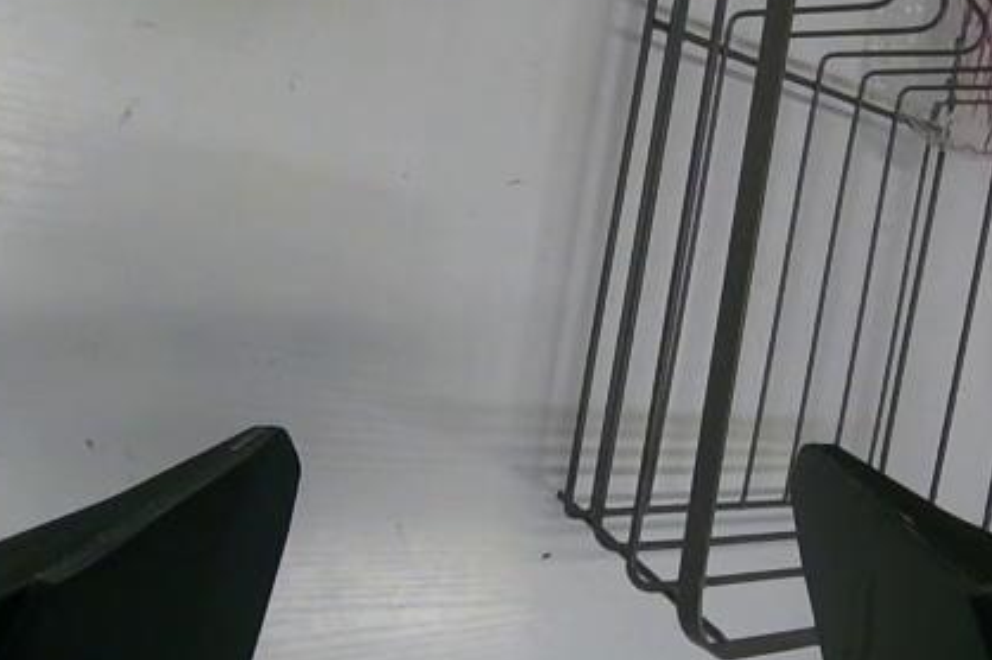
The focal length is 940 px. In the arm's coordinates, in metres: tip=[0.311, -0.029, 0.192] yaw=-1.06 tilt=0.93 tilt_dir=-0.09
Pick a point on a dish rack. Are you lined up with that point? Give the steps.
Dish rack: at (817, 276)
Spot straight below the gripper: (210, 329)
Error right in the image ≈ 0.292 m
Error up in the image ≈ 0.004 m
Image right, in the arm's axes = (cos(yaw), sin(yaw)) = (cos(-1.06), sin(-1.06)) = (0.489, -0.872)
Image up, in the arm's axes = (-sin(yaw), cos(yaw)) = (0.872, 0.489)
Move = error right × image right + error up × image up = 0.292 × (0.489, -0.872) + 0.004 × (0.872, 0.489) = (0.146, -0.253) m
Goal = tip + move = (0.311, -0.029) + (0.146, -0.253) = (0.457, -0.282) m
Length of the move = √(0.146² + (-0.253)²) = 0.292 m
Lined up (within 0.02 m)? 0.292 ≥ 0.02, so no
